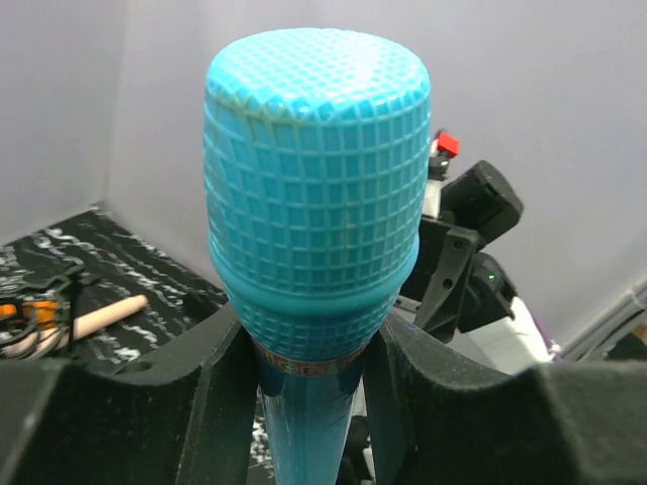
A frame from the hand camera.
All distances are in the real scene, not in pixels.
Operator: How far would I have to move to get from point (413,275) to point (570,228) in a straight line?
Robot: 42.5 cm
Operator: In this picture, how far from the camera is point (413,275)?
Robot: 36.7 cm
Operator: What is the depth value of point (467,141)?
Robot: 62.8 cm
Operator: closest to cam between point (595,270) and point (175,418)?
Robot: point (175,418)
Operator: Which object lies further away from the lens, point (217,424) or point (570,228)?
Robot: point (570,228)
